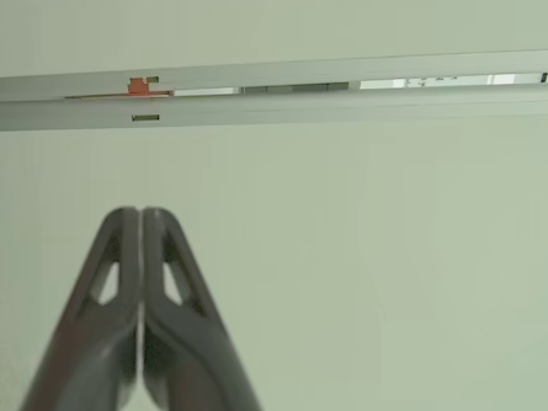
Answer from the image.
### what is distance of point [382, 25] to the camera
It's roughly 739 millimetres from the lens.

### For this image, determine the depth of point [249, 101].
I'd say 761 millimetres.

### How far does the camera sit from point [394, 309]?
993 millimetres or so.

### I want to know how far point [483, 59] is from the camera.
It's roughly 787 millimetres from the lens.

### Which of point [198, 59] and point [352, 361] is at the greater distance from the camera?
Point [352, 361] is the more distant one.

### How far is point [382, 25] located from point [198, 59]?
Roughly 213 millimetres in a straight line.

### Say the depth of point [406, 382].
Point [406, 382] sits about 1095 millimetres away.

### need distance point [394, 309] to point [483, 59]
Somewhere around 397 millimetres.

